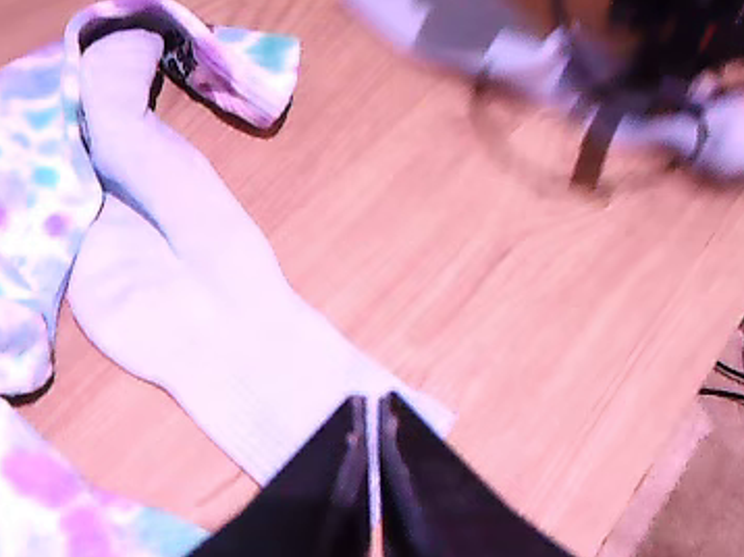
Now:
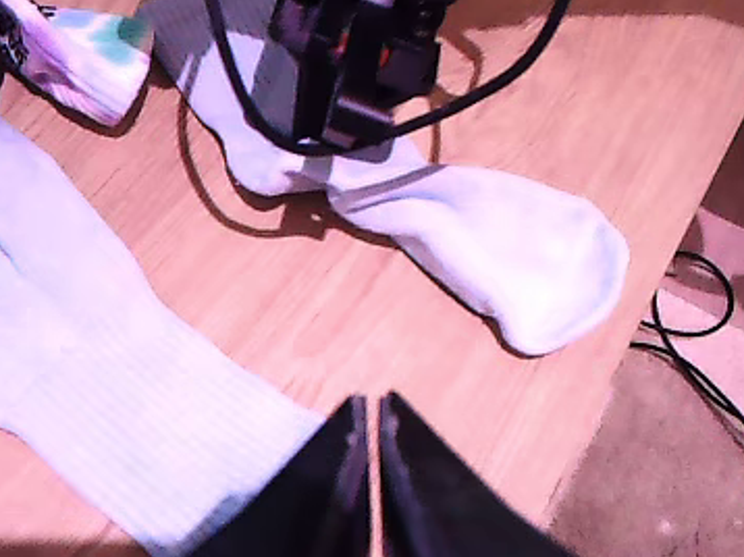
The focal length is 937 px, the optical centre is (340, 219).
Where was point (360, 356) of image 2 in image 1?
[466, 349]
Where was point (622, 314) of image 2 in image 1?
[712, 331]
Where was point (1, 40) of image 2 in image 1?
[168, 54]
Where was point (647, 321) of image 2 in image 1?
[738, 370]
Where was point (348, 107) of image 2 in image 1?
moved
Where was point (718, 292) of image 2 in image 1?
out of view
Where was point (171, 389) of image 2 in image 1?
[297, 362]
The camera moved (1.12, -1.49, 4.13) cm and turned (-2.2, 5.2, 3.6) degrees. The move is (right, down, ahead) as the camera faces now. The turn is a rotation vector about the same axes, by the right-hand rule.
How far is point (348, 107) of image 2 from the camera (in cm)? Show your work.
Same point in image 1: it moved, so can't triangulate
Depth ≈ 28.8 cm
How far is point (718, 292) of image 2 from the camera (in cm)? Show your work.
Same point in image 1: out of view, so can't triangulate
Depth ≈ 129.1 cm
